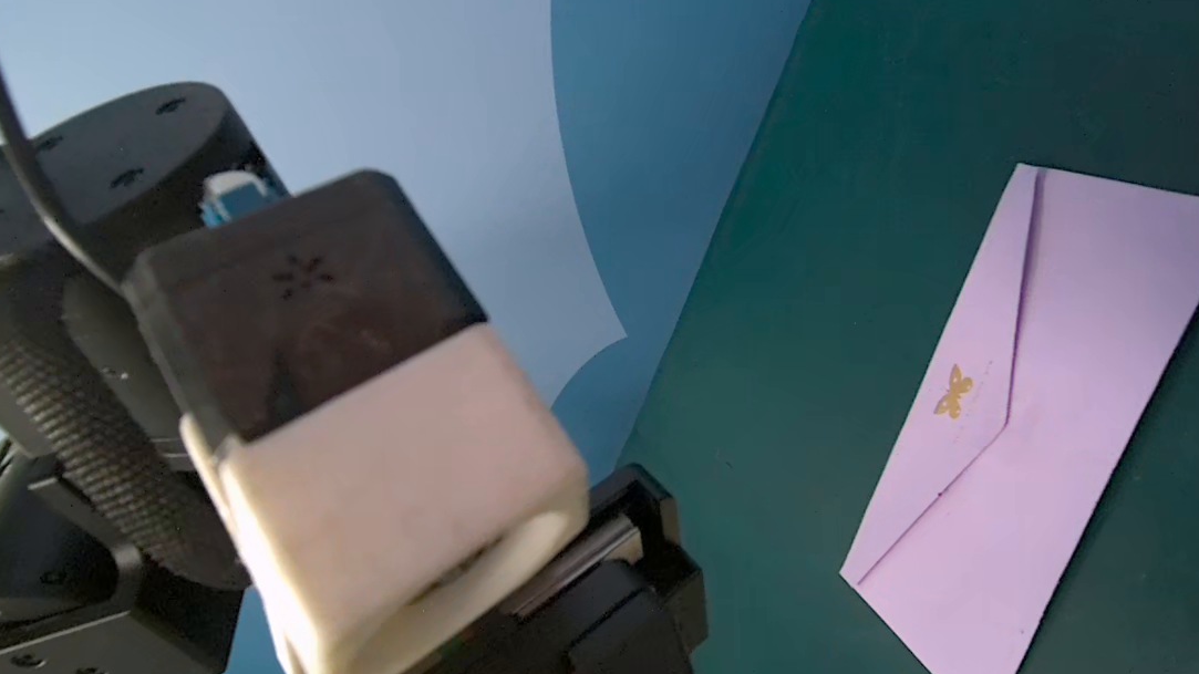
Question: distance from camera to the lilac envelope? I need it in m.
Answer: 0.324

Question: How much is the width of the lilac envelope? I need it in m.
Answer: 0.102

